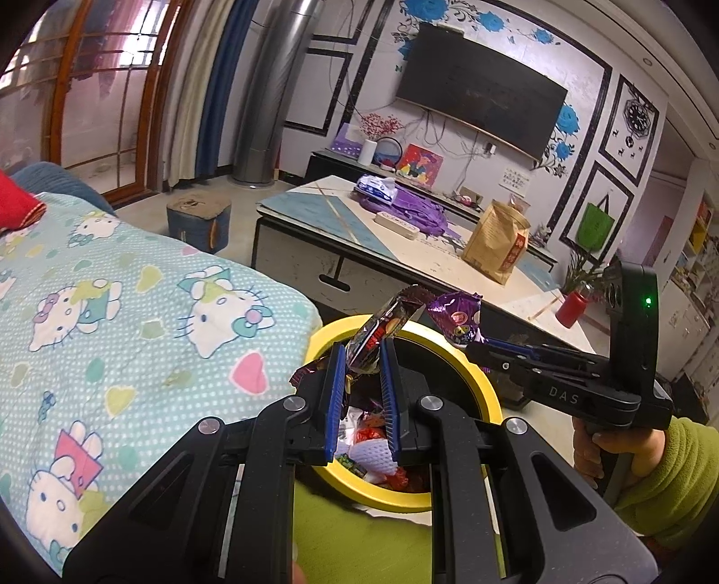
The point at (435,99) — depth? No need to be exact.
about 172 centimeters

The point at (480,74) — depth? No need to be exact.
about 150 centimeters

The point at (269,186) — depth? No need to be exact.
about 225 centimeters

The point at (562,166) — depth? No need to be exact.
about 167 centimeters

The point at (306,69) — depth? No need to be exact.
about 185 centimeters

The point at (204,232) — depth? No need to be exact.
about 112 centimeters

